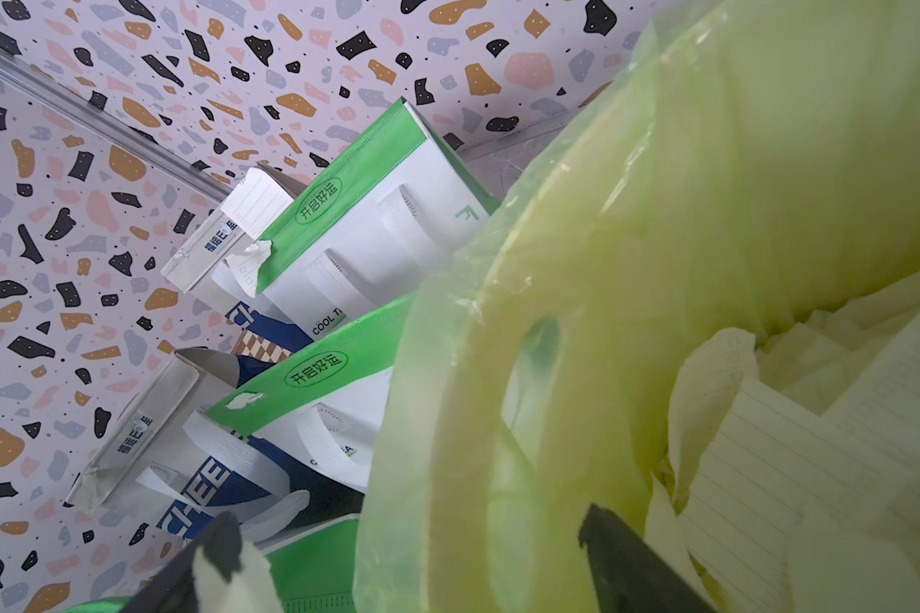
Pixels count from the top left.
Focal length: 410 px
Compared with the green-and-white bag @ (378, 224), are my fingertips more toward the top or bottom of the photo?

bottom

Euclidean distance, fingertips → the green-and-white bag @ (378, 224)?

248 millimeters

